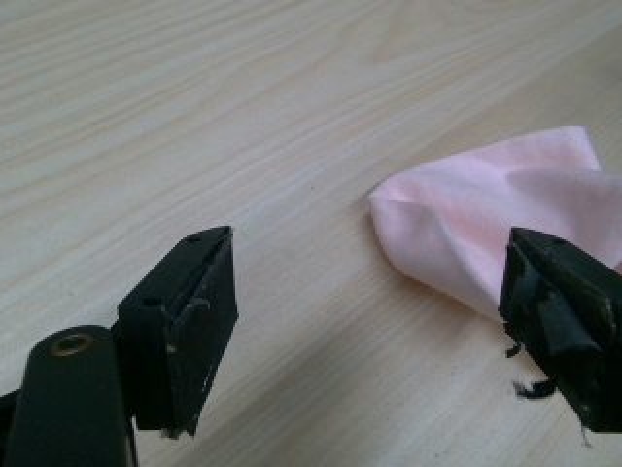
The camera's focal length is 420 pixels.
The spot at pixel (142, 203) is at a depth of 15.7 cm.
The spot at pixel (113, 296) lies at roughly 14.1 cm from the camera.
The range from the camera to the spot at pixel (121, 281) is 14.4 cm.
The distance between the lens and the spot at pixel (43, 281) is 14.1 cm.
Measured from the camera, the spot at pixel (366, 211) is 16.8 cm away.
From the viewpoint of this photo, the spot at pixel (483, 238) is 14.0 cm away.
